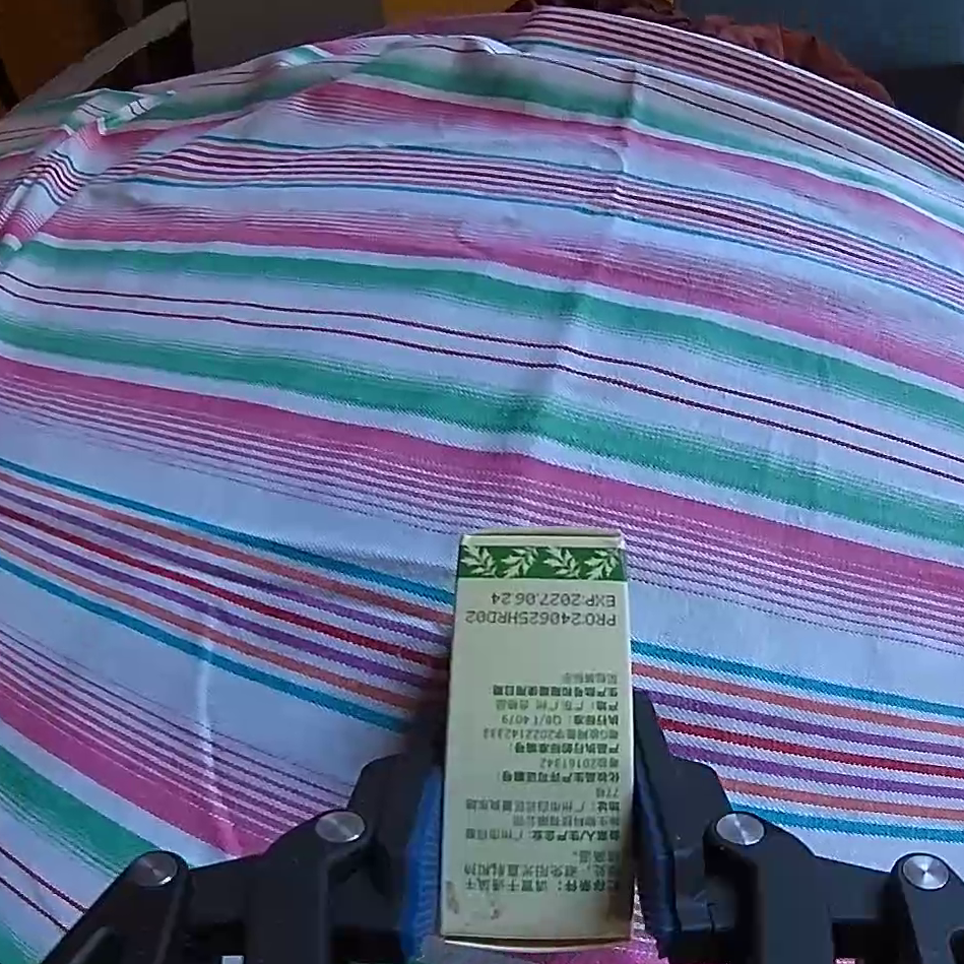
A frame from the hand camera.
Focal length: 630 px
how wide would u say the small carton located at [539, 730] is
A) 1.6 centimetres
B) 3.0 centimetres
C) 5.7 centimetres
B
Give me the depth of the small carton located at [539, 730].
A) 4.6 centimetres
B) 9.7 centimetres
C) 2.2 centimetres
B
